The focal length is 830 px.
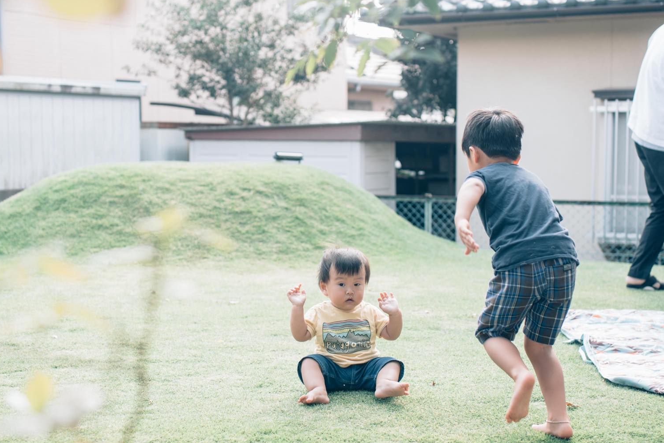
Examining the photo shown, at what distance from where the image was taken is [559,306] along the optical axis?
8.64 feet

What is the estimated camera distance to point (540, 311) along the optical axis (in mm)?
2654

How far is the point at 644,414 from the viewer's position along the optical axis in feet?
9.04

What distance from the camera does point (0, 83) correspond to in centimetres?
982

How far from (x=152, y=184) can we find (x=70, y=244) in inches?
47.8

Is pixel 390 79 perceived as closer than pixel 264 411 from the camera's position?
No

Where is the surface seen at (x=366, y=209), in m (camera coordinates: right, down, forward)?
(0.34, -0.11, 8.11)

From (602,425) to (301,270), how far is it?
158 inches

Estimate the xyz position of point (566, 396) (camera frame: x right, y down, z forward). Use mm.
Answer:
(858, 642, 2995)

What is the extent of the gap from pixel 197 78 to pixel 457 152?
4.83 m

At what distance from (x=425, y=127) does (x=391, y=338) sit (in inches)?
322

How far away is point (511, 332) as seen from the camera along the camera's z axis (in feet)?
8.87

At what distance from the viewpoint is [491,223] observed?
9.20 feet

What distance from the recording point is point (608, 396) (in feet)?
9.82

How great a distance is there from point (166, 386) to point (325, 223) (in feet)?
14.6

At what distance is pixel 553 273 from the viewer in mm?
2643

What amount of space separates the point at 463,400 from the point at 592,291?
9.76 ft

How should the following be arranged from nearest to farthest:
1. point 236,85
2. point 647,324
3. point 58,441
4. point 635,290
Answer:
point 58,441 → point 647,324 → point 635,290 → point 236,85

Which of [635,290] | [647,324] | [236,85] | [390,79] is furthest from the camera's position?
[390,79]

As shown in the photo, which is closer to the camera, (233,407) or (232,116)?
(233,407)

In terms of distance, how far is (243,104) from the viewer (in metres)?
13.7

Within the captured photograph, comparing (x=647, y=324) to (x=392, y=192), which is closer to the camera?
(x=647, y=324)

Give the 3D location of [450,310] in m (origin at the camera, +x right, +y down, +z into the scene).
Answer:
(0.69, 0.52, 4.81)
